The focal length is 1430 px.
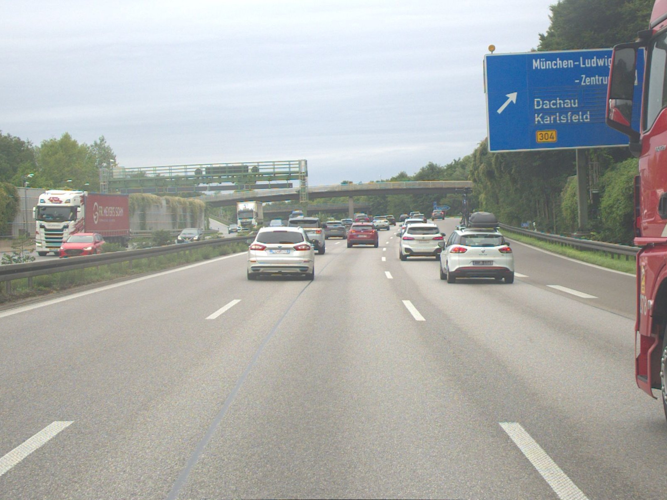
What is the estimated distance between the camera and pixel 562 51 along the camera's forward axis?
72.6m

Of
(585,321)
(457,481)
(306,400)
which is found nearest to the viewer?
(457,481)

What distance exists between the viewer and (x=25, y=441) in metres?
10.1

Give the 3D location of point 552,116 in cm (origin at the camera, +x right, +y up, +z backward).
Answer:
(1119, 678, -7273)

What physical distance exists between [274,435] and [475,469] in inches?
74.0

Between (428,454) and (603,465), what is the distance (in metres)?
1.18

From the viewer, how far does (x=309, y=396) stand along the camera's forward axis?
12.9 m

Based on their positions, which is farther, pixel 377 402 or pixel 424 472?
pixel 377 402

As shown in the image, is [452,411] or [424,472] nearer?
[424,472]

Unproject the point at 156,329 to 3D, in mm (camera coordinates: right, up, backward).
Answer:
(-2597, -1160, -20940)

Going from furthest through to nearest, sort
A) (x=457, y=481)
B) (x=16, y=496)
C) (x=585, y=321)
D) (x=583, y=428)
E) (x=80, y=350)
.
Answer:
(x=585, y=321) > (x=80, y=350) > (x=583, y=428) > (x=457, y=481) > (x=16, y=496)

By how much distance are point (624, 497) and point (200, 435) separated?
11.6 feet

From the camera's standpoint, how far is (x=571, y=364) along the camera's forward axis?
633 inches

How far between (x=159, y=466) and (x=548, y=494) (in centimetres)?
251

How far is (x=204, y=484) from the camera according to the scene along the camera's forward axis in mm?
8512

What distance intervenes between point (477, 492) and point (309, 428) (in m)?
2.74

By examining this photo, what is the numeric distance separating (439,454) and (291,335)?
10496 millimetres

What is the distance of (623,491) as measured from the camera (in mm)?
8321

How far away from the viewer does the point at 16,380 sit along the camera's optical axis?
14155mm

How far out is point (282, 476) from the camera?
881cm

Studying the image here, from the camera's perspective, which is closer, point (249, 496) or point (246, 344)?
point (249, 496)

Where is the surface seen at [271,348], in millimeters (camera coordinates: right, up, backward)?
(-780, -1224, -17865)

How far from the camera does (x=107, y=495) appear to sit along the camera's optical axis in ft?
26.9
